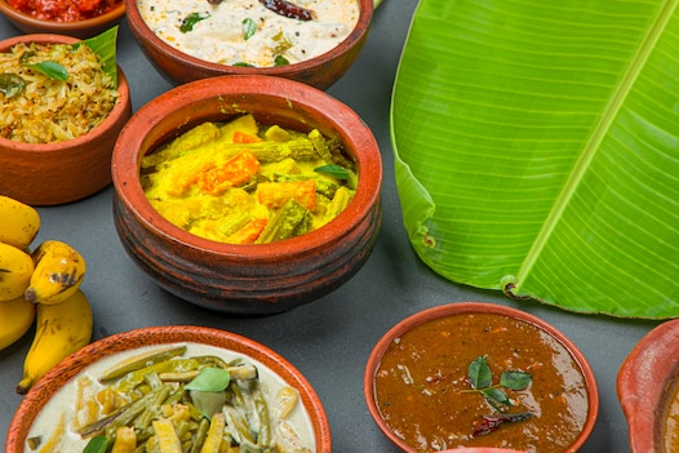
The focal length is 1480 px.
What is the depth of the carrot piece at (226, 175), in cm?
87.0
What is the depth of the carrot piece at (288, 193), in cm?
86.2
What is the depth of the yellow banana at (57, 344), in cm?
82.8
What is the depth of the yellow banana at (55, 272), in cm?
81.1
